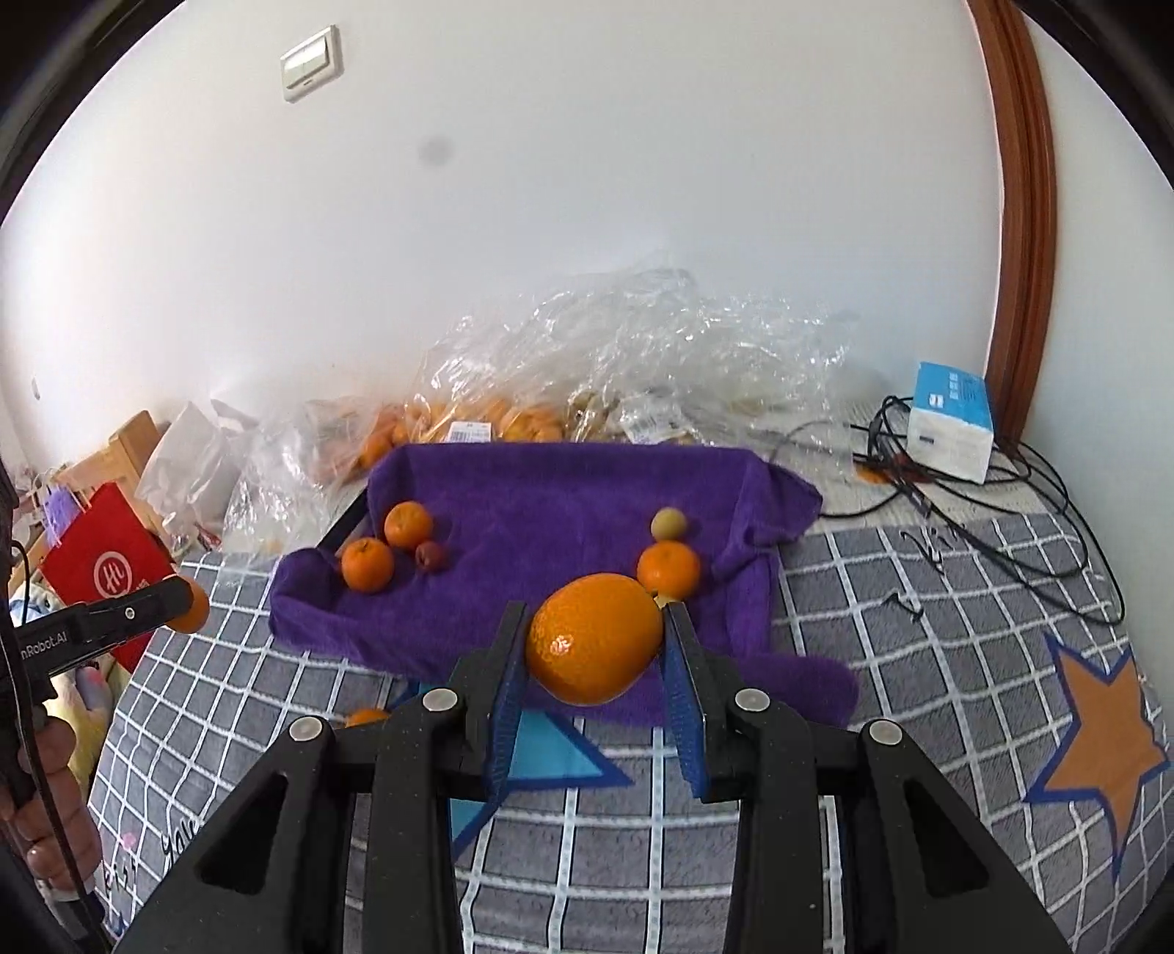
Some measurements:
Robot gripper fingers open to 80 mm: is the orange seen at (x=596, y=634) too wide to fit between them?
[A] Yes [B] No
[B] No

Against the purple towel seen at (x=527, y=518), is the orange seen at (x=596, y=634) nearer to or farther from the camera? Select closer or farther.
[A] farther [B] closer
[B] closer

